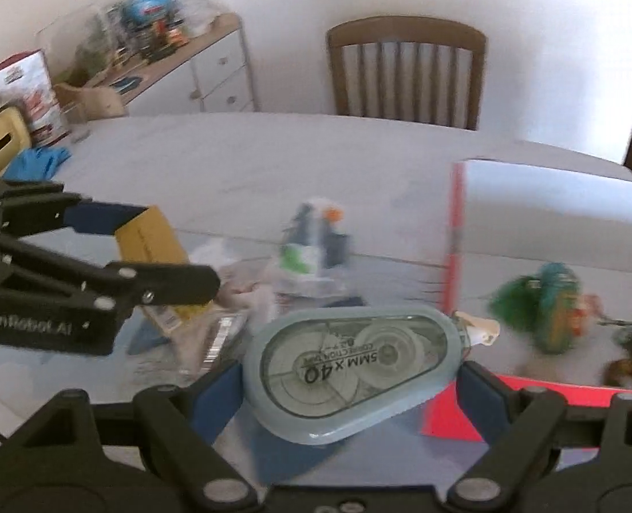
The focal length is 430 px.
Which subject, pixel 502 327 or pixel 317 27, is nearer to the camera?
pixel 502 327

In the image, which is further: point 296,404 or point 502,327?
point 502,327

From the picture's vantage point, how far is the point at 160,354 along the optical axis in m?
0.388

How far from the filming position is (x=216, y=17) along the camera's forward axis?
1.221 meters

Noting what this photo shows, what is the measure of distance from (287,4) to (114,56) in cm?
55.0

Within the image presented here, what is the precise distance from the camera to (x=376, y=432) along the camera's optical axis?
1.006 feet

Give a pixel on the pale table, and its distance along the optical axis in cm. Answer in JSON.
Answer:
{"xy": [225, 164], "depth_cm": 61.5}

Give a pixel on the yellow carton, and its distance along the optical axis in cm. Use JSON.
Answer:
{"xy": [151, 236], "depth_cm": 20.8}

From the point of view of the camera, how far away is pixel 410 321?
0.143 m

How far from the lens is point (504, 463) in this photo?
6.1 centimetres

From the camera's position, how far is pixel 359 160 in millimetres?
575

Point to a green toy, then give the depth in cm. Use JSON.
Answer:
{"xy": [552, 302], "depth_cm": 31.6}

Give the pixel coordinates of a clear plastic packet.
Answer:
(314, 245)

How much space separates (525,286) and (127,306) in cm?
33.9

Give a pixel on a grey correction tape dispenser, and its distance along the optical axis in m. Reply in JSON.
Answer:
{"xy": [354, 373], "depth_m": 0.134}

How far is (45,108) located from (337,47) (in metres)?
0.795

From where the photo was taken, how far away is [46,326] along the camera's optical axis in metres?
0.112

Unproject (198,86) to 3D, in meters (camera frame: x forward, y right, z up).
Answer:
(1.119, -0.341, 0.482)

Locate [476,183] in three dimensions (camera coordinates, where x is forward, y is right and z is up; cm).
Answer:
(36.4, 14.4, 6.7)

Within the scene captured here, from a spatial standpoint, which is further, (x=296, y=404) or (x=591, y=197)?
(x=591, y=197)

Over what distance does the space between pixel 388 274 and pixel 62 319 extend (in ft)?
1.125

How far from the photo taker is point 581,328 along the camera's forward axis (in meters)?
0.300
